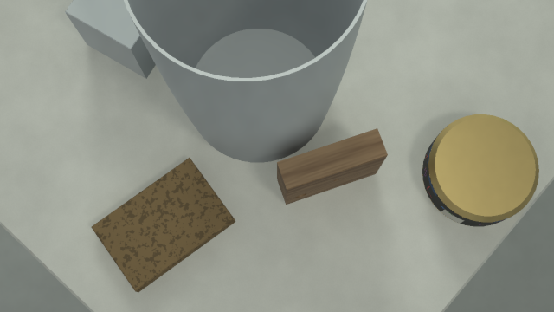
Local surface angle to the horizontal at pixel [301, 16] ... 87 degrees
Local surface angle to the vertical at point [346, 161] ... 90 degrees
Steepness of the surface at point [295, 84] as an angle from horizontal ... 90 degrees
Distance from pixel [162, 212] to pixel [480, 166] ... 24.9 centimeters
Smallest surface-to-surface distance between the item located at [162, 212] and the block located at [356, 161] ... 4.2 centimeters
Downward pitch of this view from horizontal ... 77 degrees
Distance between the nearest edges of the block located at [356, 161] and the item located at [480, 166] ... 3.7 centimeters
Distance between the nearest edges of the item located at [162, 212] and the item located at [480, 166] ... 15.4 centimeters
